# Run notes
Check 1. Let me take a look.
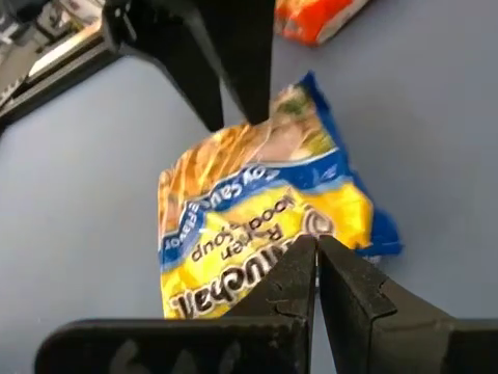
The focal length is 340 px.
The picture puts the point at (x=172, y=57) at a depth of 21.3 cm.
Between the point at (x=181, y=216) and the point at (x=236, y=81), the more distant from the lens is the point at (x=181, y=216).
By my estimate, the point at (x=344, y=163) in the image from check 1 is 14.0 cm from the camera.
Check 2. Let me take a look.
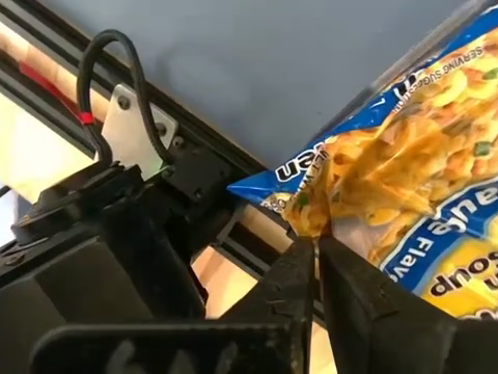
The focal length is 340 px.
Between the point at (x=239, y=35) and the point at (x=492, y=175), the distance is 16.4 cm.
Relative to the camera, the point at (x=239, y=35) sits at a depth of 20.9 cm.
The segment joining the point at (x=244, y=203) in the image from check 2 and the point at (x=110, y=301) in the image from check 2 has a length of 12.8 cm.
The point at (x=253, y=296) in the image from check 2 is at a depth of 6.6 cm.
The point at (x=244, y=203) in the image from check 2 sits 23.4 cm from the camera.
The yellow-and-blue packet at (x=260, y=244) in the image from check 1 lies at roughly 14.4 cm from the camera.
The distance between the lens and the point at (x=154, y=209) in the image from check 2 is 17.4 cm.
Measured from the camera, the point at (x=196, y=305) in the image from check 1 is 14.8 cm away.
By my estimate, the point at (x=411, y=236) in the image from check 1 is 14.0 cm from the camera.
